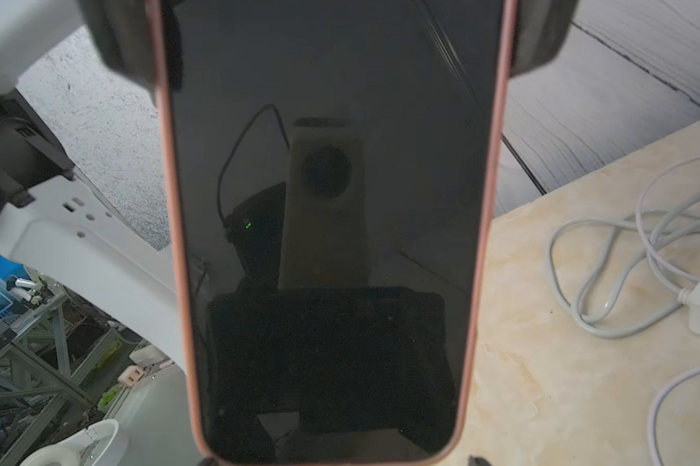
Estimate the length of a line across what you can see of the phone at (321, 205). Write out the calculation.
Actual size ≈ 7.6 cm
Endpoints: (169, 205), (492, 205)
Size in pixels = 492 - 169 = 323 px
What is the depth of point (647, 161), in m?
0.439
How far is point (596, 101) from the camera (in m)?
0.485
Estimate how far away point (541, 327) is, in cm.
34.8
